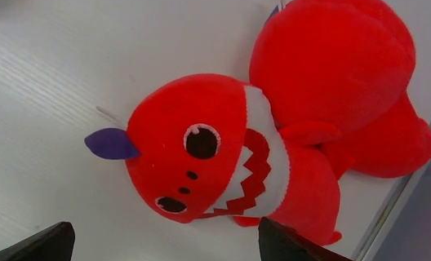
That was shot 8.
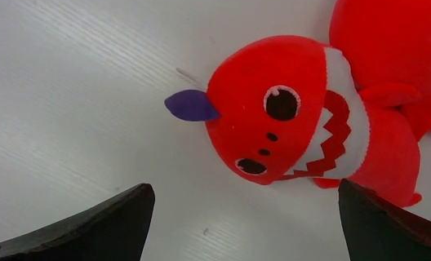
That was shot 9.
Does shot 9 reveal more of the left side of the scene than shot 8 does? yes
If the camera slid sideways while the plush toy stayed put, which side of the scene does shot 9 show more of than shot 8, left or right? left
